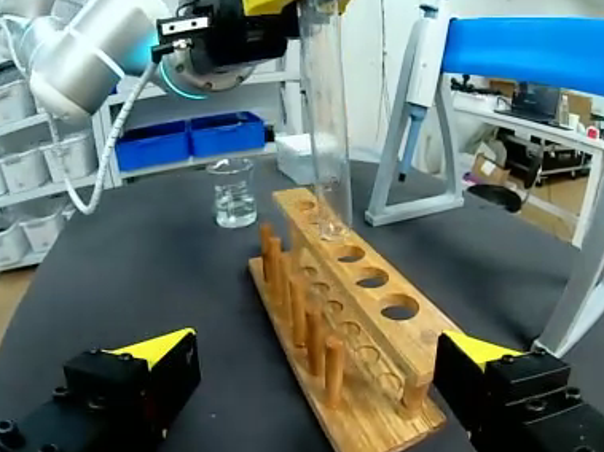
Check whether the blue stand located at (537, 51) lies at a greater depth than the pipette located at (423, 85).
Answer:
no
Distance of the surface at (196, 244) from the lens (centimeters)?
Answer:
roughly 42.1 cm
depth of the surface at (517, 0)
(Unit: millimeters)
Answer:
roughly 2545 mm
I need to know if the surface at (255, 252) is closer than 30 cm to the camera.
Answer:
no
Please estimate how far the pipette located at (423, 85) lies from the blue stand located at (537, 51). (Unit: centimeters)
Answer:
roughly 13.3 cm
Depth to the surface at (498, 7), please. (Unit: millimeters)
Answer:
roughly 2521 mm
